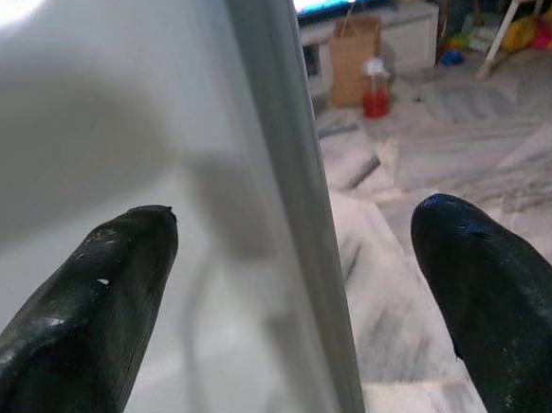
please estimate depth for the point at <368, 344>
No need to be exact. 88 cm
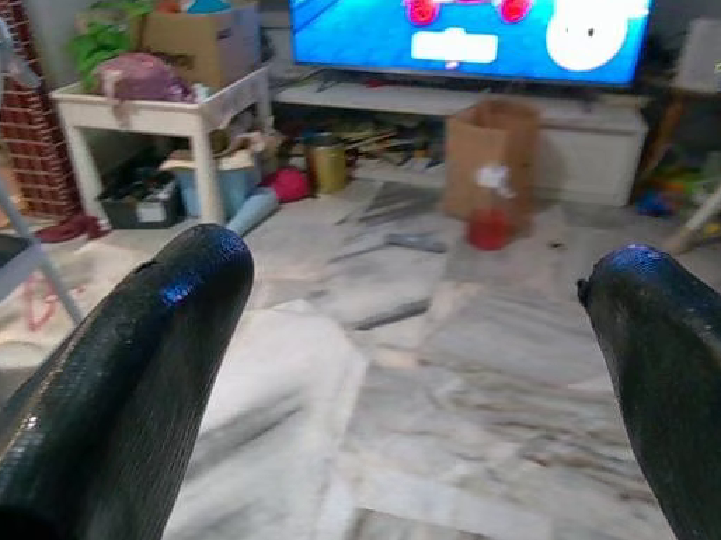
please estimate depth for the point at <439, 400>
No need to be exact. 113 cm
